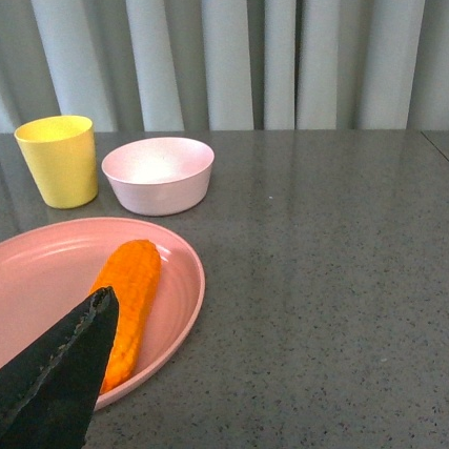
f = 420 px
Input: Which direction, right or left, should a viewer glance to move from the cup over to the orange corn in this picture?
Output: right
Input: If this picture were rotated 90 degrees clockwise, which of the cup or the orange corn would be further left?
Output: the orange corn
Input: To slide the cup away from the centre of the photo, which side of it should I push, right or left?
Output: right
